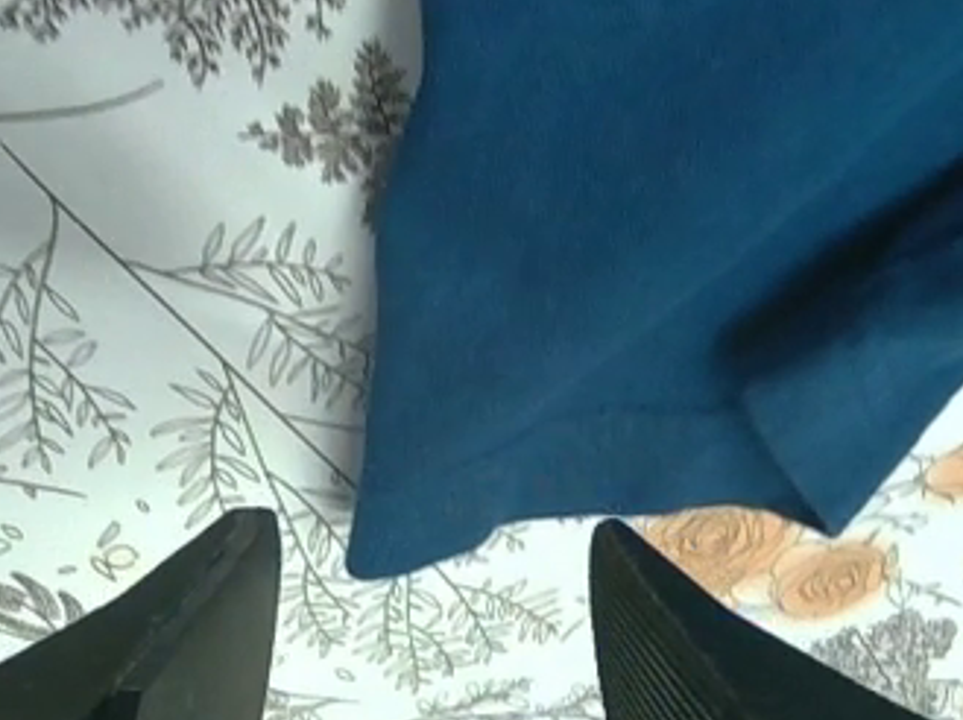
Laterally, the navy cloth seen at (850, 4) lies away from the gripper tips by 5.8 centimetres to the right.
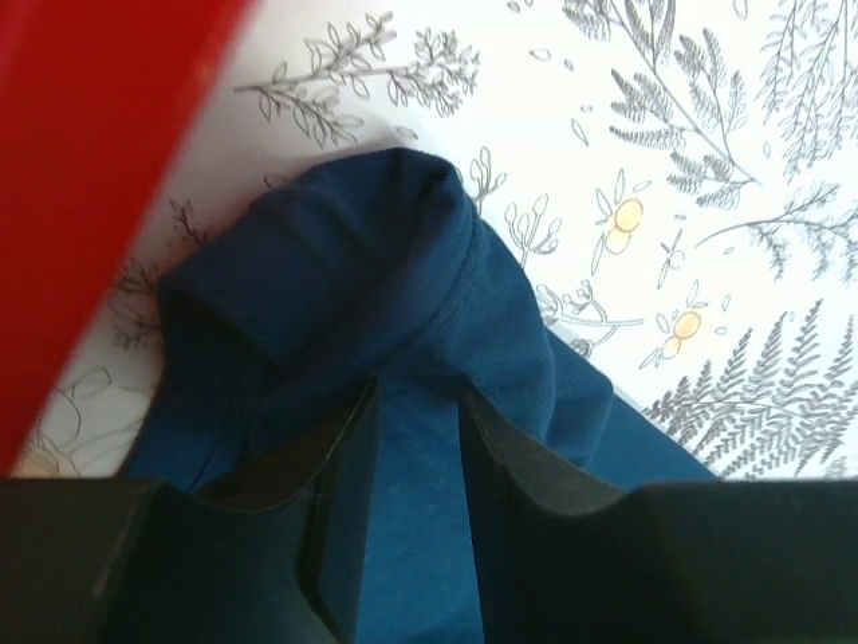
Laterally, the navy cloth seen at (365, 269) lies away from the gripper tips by 1.2 centimetres to the left.
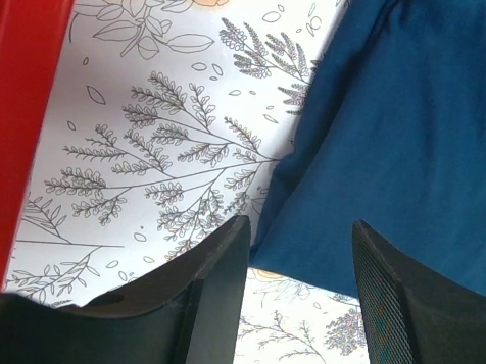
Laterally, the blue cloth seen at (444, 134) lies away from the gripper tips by 8.0 centimetres to the right.
